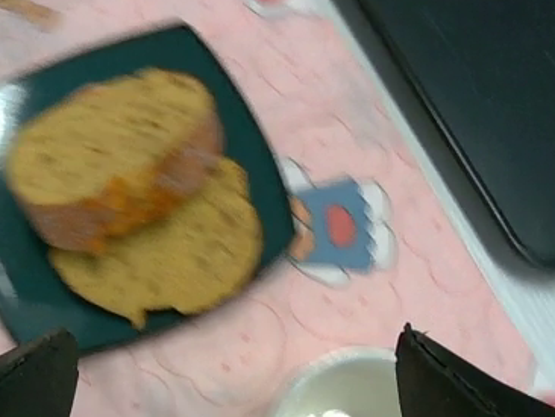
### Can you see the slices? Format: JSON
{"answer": true}

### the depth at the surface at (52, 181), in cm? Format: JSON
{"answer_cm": 29.6}

